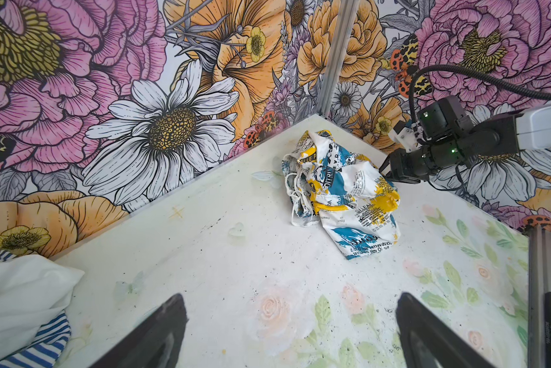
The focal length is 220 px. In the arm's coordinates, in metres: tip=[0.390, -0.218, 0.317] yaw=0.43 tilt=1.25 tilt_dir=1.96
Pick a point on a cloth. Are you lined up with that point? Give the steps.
Cloth: pixel (339, 190)
Going straight down, the gripper lands: below the picture
Offset right in the picture ≈ 0.129 m
Offset up in the picture ≈ 0.282 m
Picture right, in the arm's axes = (cos(yaw), sin(yaw)) = (cos(0.43), sin(0.43)) = (0.909, 0.417)
Picture up, in the arm's axes = (-sin(yaw), cos(yaw)) = (-0.417, 0.909)
Move = offset right · picture right + offset up · picture up = 0.129 · (0.909, 0.417) + 0.282 · (-0.417, 0.909) = (0.000, 0.310) m
New position = tip + move = (0.390, -0.218) + (0.000, 0.310) = (0.390, 0.092) m
Distance to move = √(0.000² + 0.310²) = 0.310 m
Lined up (within 0.02 m)? 0.310 ≥ 0.02, so no
